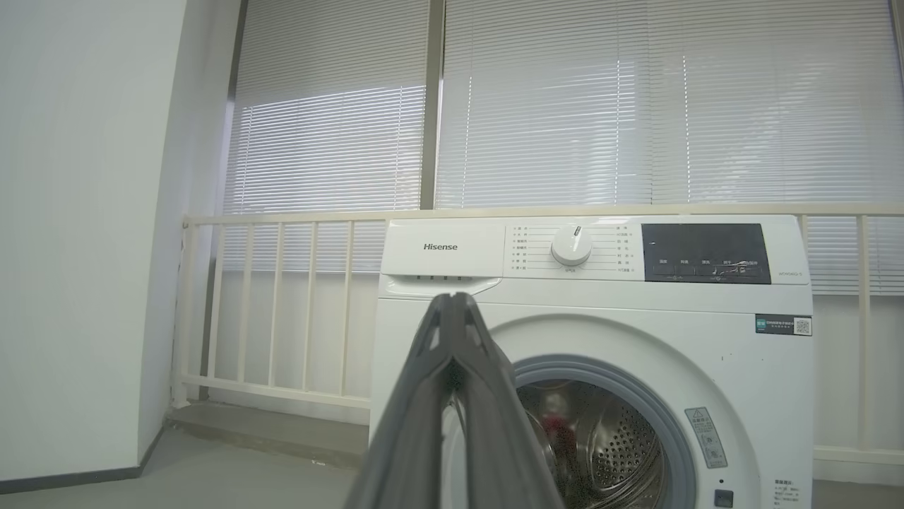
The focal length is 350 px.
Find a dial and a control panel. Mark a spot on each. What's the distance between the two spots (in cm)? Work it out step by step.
Dial: at (571, 244), depth ≈ 48.3 cm
Control panel: at (705, 254), depth ≈ 45.0 cm
Difference in the image plane ≈ 17.0 cm
Depth difference = 48.3 - 45.0 = 3.3 cm
Straight-line distance = √(difference in the image plane² + depth difference²) = √(17.0² + 3.3²) = 17.3 cm
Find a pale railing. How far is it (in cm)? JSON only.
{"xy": [275, 305], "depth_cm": 154.0}
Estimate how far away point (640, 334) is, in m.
0.467
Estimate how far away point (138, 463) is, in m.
1.281
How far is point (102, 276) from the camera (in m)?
1.223
